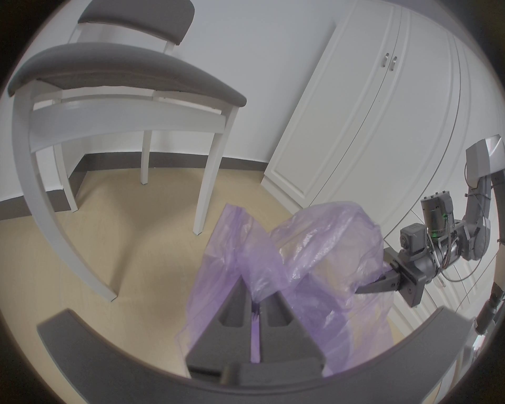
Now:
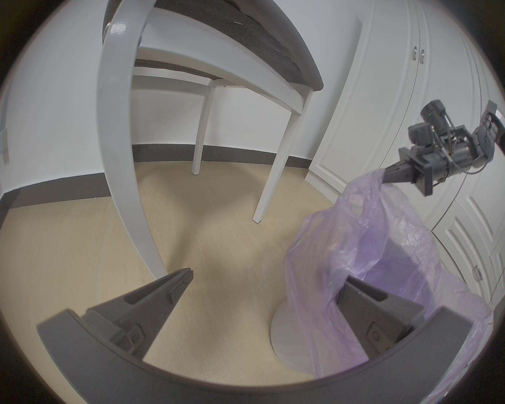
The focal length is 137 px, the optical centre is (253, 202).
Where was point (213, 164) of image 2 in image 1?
[165, 171]
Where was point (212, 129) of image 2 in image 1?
[162, 135]
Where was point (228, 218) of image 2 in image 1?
[169, 231]
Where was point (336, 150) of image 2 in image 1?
[290, 157]
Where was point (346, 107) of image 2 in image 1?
[303, 113]
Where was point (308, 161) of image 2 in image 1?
[265, 165]
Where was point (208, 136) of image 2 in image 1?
[157, 143]
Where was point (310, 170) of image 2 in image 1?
[265, 175]
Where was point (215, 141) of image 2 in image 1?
[167, 147]
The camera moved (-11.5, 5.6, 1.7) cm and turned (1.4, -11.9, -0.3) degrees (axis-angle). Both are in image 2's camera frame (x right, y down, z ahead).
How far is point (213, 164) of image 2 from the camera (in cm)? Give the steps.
In image 1: (165, 171)
Lens distortion: too large to triangulate
Depth ≈ 72.8 cm
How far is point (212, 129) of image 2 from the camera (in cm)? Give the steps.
In image 1: (162, 135)
Lens distortion: too large to triangulate
Depth ≈ 65.3 cm
